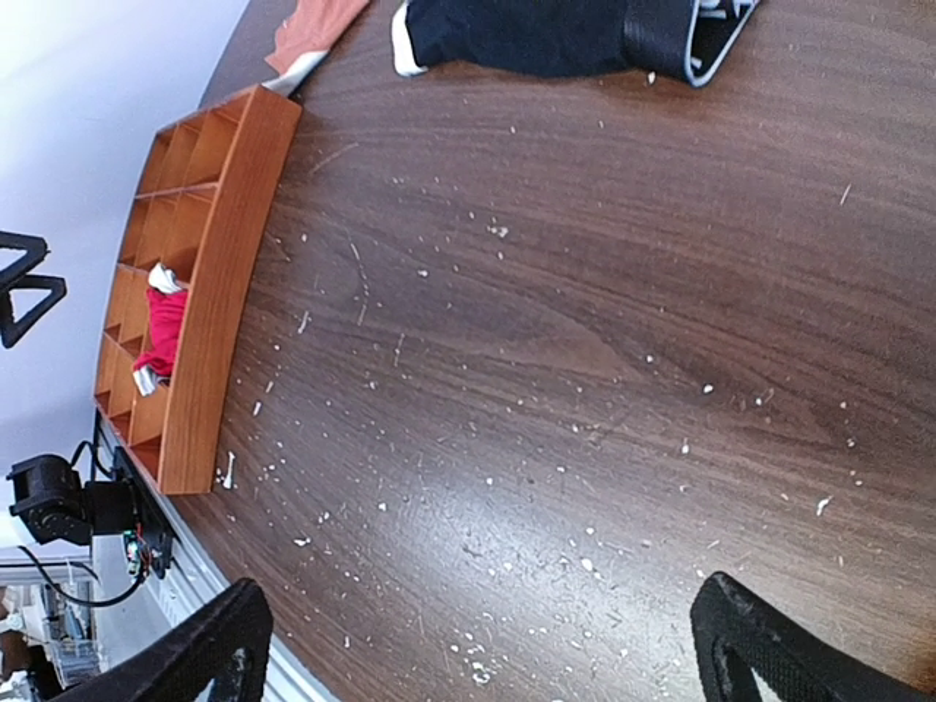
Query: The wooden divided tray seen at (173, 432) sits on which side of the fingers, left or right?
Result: left
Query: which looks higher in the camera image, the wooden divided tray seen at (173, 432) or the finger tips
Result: The wooden divided tray seen at (173, 432).
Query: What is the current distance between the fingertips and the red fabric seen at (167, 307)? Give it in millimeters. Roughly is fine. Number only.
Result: 379
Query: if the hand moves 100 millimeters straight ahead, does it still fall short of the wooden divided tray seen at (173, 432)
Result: Yes.
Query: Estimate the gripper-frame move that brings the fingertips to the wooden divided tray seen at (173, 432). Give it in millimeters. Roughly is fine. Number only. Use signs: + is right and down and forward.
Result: [-238, 107, 221]
